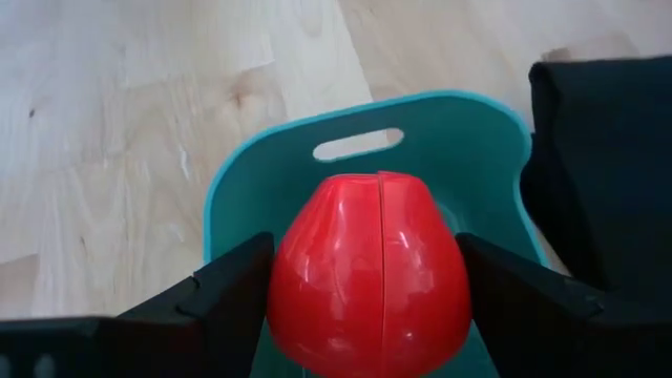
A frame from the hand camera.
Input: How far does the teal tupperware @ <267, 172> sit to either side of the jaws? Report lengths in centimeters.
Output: About 3.5 cm to the left, I think.
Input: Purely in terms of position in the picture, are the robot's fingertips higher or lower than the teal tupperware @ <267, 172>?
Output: The robot's fingertips are lower in the picture.
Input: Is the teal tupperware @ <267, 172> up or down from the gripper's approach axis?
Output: Move up.
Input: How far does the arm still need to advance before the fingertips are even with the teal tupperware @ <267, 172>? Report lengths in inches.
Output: 0.7 in or so.
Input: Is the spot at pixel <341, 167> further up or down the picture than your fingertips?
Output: The spot at pixel <341, 167> is further up in the picture.
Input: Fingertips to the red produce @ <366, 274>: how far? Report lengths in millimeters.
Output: 29 mm, roughly.
